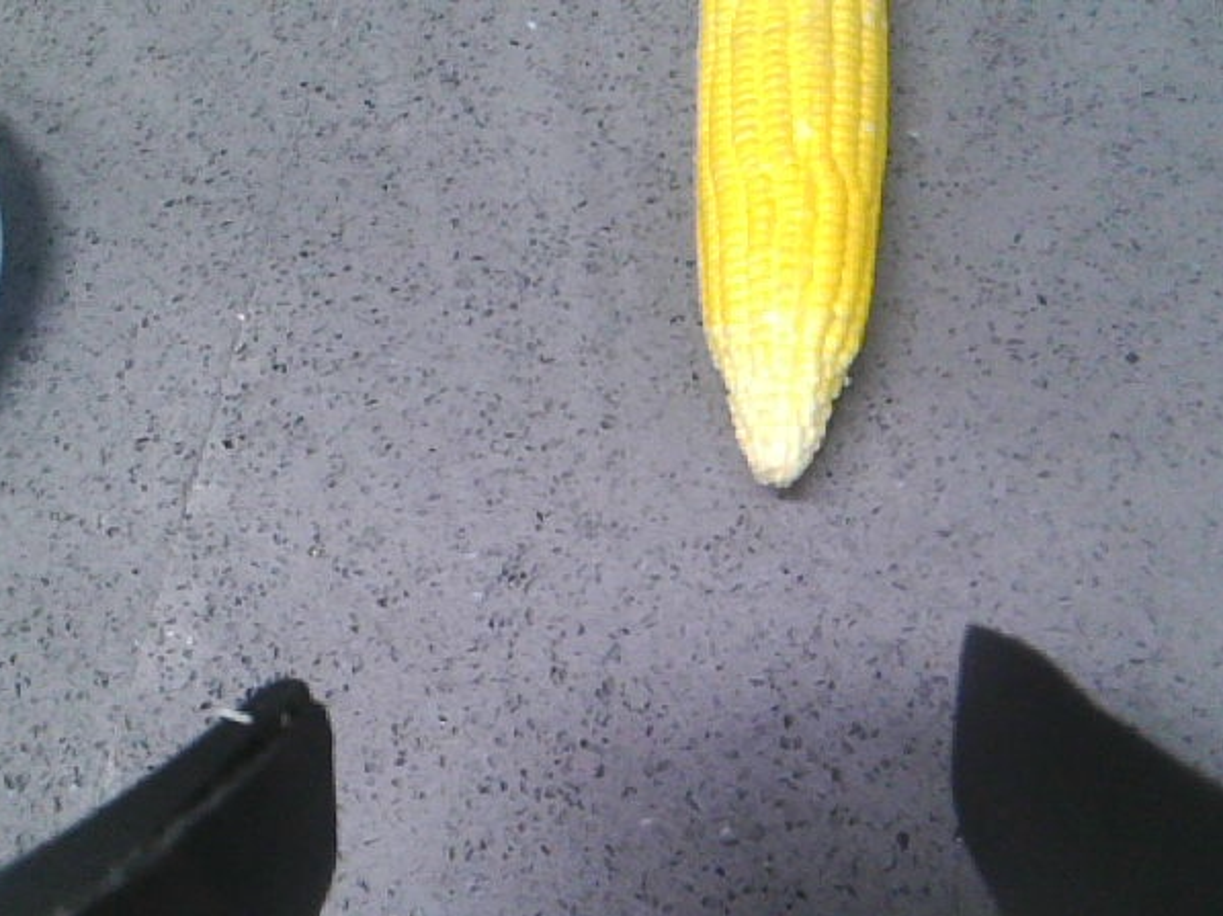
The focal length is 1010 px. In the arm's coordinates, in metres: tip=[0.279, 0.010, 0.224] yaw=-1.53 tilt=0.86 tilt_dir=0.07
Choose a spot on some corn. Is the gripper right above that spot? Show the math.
Corn: at (793, 70)
Going straight down, the gripper lands at: (677, 870)
Error right in the image ≈ 0.035 m
Error up in the image ≈ 0.177 m
Image right, in the arm's axes = (cos(yaw), sin(yaw)) = (cos(-1.53), sin(-1.53)) = (0.041, -0.999)
Image up, in the arm's axes = (-sin(yaw), cos(yaw)) = (0.999, 0.041)
Move = error right × image right + error up × image up = 0.035 × (0.041, -0.999) + 0.177 × (0.999, 0.041) = (0.178, -0.028) m
Target = tip + move = (0.279, 0.010) + (0.178, -0.028) = (0.457, -0.018) m
Distance to move = √(0.178² + (-0.028)²) = 0.180 m
Lined up (within 0.02 m)? 0.180 ≥ 0.02, so no
